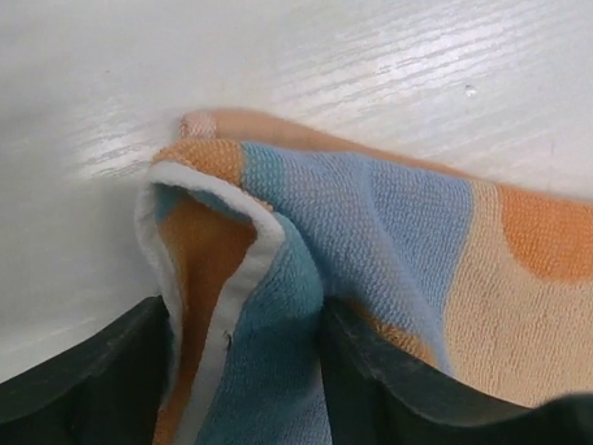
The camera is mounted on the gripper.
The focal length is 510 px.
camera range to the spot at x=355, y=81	14.8 centimeters
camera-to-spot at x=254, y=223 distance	12.2 centimeters
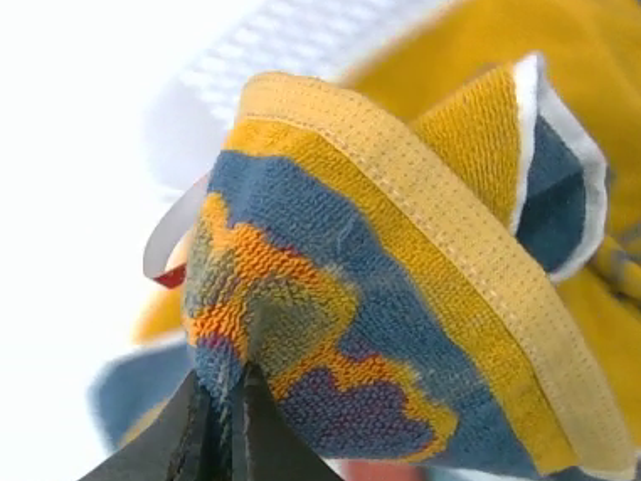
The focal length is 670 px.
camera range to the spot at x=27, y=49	44.6 centimeters
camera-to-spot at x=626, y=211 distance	23.9 centimeters
